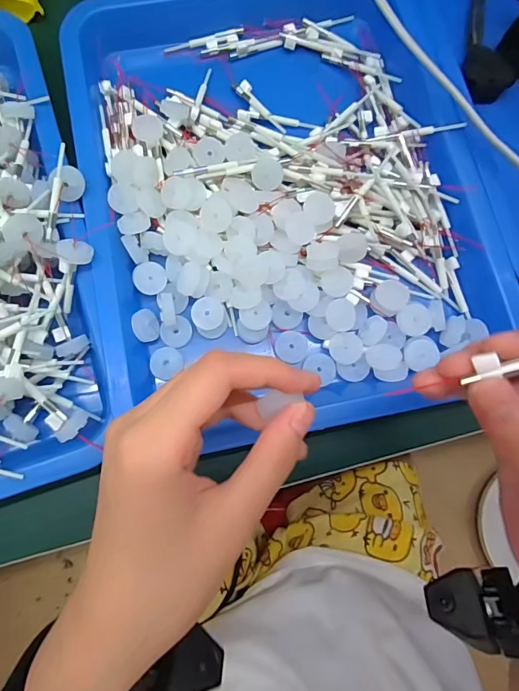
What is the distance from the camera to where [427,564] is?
497 mm

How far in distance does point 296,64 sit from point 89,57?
0.156 metres

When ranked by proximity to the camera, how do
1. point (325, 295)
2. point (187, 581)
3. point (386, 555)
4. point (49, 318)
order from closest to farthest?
point (187, 581), point (49, 318), point (325, 295), point (386, 555)

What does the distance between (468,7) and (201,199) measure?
0.939 feet

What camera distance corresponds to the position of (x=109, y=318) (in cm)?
25.0

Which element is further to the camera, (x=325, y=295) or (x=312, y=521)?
(x=312, y=521)

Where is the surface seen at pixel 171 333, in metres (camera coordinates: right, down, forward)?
(-0.059, -0.009, 0.276)

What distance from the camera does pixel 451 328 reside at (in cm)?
29.1

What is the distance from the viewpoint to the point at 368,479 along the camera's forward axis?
54.0 centimetres

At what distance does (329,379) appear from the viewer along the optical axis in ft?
0.932

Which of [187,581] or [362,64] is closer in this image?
[187,581]

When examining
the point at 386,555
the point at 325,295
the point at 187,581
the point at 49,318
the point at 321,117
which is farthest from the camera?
the point at 386,555

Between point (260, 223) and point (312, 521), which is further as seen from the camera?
point (312, 521)

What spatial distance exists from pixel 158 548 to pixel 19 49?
333mm

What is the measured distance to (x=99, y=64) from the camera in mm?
293

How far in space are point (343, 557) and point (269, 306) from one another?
12.81 inches

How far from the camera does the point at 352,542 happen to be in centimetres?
49.4

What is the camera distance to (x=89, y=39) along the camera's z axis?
0.282m

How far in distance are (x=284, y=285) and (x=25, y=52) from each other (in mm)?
246

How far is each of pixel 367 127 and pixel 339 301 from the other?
13.9cm

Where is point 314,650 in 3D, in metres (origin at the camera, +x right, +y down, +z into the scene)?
(0.046, 0.261, 0.389)

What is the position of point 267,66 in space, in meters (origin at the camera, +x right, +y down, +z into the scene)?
(0.006, -0.219, 0.321)

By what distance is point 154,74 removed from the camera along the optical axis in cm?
30.6
